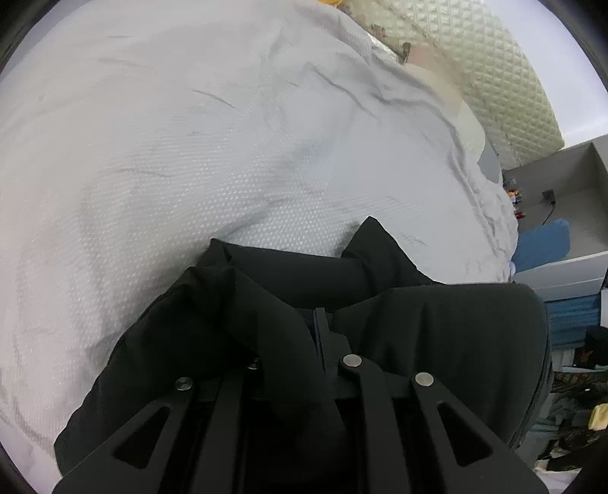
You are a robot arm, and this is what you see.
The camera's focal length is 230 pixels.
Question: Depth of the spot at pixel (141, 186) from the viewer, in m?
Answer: 0.201 m.

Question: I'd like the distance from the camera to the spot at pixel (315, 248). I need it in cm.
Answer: 28.8 cm.

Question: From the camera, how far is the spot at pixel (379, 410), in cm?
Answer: 5.6 cm.

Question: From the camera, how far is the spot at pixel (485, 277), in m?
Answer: 0.527 m.

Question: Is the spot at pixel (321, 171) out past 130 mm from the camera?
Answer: Yes.

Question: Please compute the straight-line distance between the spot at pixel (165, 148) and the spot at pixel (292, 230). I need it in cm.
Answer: 18.5 cm.

